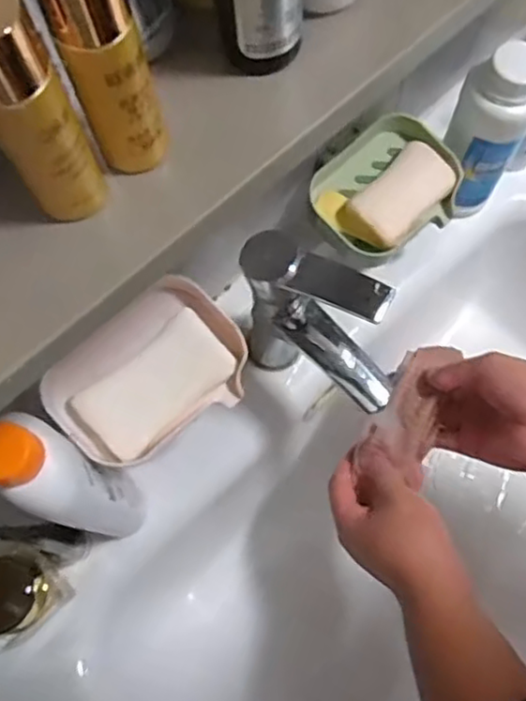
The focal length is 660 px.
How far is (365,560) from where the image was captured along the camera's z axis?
0.518 metres

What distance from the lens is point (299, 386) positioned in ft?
2.053

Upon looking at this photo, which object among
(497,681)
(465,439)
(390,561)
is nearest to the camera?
(497,681)

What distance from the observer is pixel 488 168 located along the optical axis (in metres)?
0.583

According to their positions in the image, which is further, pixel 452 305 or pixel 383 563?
pixel 452 305

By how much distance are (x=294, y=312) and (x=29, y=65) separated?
0.338m

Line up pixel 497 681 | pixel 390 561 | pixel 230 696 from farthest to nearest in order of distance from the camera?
pixel 230 696 → pixel 390 561 → pixel 497 681

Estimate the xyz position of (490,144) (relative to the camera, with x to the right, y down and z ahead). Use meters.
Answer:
(0.194, -0.175, 0.555)

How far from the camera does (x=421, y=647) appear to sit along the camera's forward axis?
1.401 feet

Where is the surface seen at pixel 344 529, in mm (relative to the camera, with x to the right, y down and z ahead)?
(68, 149, 546)

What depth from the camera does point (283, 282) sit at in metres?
0.456

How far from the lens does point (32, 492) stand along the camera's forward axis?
360 mm

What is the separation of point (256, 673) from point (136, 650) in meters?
0.117

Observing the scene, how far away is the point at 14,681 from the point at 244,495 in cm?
26.5

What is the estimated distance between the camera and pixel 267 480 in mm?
705

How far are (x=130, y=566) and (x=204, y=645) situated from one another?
0.113m

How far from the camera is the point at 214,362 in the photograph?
47.4 centimetres

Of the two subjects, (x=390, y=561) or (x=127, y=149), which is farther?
(x=390, y=561)

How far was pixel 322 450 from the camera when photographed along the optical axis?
2.142 ft

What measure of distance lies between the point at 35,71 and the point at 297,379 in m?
0.461

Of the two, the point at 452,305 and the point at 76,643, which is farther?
the point at 452,305

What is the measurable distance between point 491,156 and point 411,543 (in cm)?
33.6

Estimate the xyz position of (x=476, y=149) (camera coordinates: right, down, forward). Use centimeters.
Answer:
(18.5, -17.3, 56.4)
